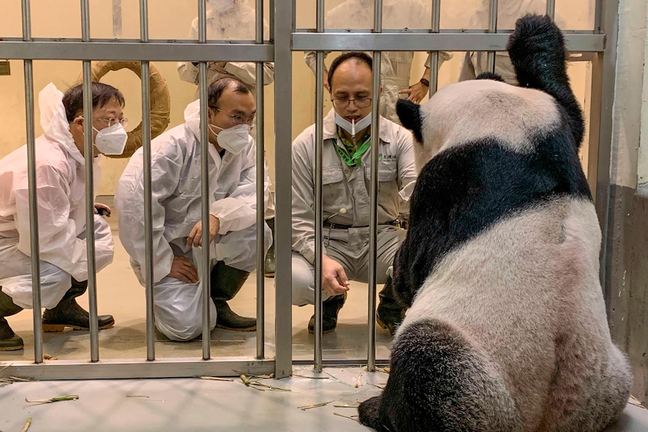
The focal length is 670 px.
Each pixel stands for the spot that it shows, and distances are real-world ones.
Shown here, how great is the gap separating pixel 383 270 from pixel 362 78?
899 mm

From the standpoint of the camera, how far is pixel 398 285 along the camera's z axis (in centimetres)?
198

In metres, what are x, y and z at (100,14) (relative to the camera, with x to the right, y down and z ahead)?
(-1.12, -1.01, 3.38)

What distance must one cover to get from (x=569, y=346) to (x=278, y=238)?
109cm

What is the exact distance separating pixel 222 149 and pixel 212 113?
0.20 m

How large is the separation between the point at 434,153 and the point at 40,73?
4941mm

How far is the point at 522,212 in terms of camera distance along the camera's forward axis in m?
1.69

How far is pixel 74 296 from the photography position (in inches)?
125

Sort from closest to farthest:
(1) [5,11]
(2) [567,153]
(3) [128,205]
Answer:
1. (2) [567,153]
2. (3) [128,205]
3. (1) [5,11]

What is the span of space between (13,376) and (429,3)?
6.95 feet

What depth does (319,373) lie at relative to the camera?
2537 millimetres

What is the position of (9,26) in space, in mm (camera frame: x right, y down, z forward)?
(-2195, -1322, 4695)

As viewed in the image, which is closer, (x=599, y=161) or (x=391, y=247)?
(x=599, y=161)

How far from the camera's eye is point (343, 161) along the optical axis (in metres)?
3.02

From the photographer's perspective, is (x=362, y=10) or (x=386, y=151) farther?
(x=386, y=151)

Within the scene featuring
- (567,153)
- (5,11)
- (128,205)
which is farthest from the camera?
(5,11)

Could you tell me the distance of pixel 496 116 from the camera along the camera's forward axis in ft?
5.72

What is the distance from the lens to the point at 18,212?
9.18 feet

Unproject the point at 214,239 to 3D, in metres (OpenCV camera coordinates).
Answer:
(-0.53, 0.11, 3.25)

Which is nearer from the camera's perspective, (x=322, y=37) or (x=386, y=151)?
(x=322, y=37)

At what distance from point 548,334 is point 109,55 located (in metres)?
1.67

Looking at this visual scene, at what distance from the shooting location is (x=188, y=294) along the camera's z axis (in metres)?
3.15

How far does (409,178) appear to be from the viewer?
298 centimetres
